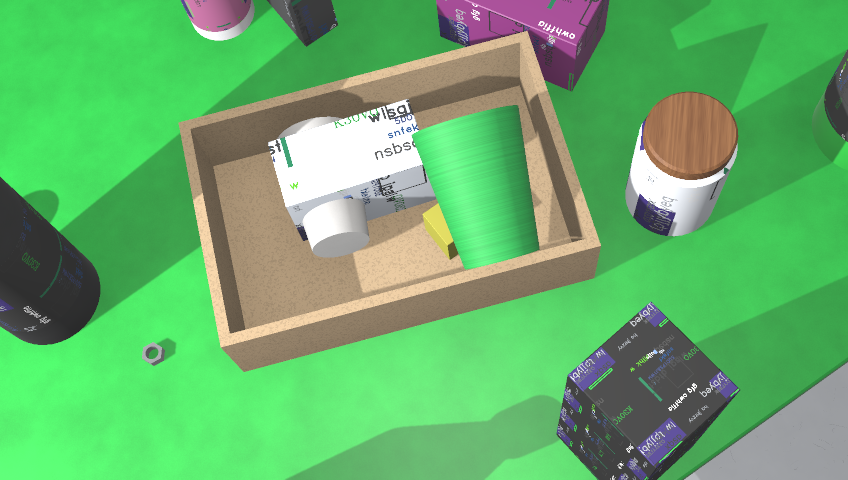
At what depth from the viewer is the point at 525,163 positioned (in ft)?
2.67

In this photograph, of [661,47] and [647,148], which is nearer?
[647,148]

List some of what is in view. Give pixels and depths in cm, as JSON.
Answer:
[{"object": "nut", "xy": [149, 349], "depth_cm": 88.7}, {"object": "box", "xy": [641, 400], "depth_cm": 65.3}]

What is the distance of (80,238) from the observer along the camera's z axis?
935mm

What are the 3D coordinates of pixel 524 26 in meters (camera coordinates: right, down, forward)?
(0.084, -0.179, 0.892)

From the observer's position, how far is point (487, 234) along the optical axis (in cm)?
79.6

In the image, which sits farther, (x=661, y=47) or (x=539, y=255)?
(x=661, y=47)

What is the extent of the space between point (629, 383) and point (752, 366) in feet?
0.77

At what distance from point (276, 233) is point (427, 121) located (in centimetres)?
16.6

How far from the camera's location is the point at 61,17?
102.2cm

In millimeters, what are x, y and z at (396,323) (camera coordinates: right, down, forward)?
(-22, 68, 862)

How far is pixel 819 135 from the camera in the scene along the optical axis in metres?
0.90

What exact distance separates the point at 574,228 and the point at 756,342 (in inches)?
6.75

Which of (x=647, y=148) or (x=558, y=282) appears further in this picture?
(x=558, y=282)

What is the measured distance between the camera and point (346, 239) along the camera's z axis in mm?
865

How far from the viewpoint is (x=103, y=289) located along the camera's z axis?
915 mm

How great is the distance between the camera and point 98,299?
2.987ft

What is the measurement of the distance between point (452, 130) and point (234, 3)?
11.44 inches
